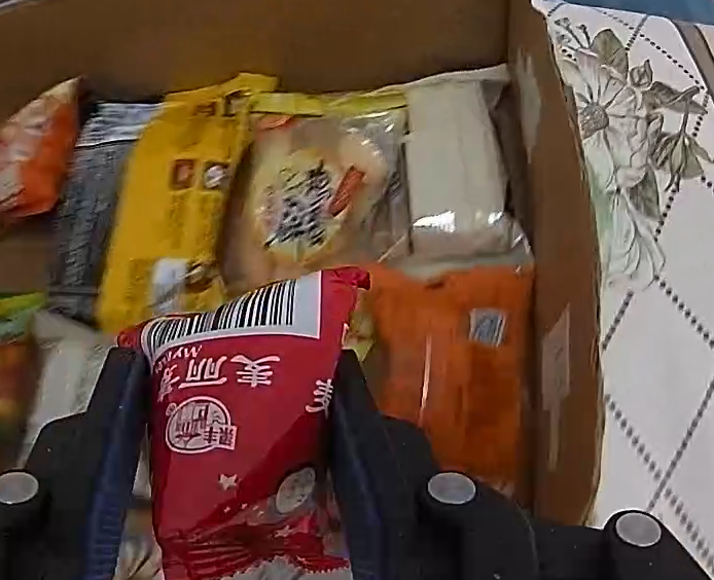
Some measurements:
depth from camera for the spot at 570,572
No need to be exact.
0.07 meters or so.

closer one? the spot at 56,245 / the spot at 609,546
The spot at 609,546.

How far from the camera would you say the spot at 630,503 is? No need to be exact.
Roughly 0.24 meters from the viewpoint.

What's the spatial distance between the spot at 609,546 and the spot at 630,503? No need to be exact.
My estimate is 0.20 meters.

